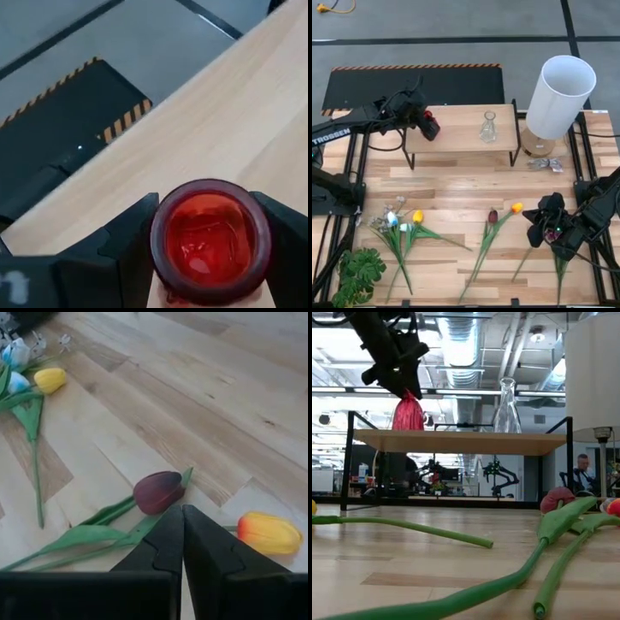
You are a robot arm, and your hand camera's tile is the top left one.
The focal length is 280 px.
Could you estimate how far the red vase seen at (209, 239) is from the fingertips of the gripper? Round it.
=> 3 centimetres away.
